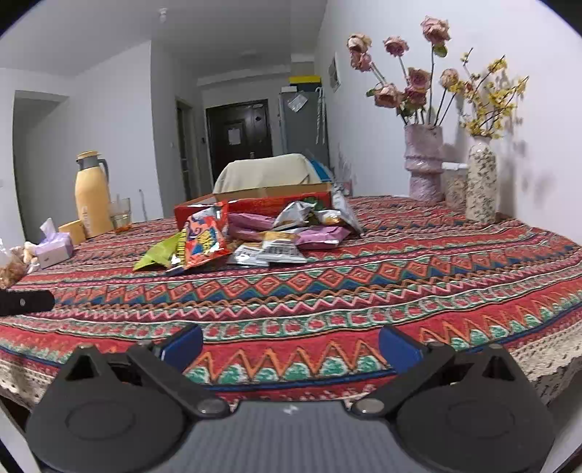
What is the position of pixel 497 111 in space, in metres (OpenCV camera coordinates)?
(0.425, -0.315, 0.371)

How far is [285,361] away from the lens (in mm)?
179

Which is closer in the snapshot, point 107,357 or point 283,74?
point 107,357

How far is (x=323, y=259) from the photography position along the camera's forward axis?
35.5 cm

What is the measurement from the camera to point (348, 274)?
12.00 inches

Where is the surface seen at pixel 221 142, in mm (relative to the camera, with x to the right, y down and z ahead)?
(-1306, -2215, 4514)

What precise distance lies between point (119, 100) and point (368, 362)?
3.504 metres

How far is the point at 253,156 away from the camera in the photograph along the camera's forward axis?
15.277 ft

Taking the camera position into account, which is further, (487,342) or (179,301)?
(179,301)

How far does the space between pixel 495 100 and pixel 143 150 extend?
3.131 metres

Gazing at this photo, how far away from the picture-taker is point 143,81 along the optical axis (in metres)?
2.190

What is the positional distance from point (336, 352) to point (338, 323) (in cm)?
3.7

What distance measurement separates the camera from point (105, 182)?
0.762 metres

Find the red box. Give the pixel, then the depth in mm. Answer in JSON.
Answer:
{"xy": [262, 204], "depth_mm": 494}

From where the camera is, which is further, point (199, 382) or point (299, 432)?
point (199, 382)

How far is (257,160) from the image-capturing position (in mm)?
1377

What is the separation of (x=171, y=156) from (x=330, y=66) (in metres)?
2.180

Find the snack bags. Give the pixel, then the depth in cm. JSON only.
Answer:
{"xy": [255, 237], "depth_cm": 42.8}

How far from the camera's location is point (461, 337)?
0.171m
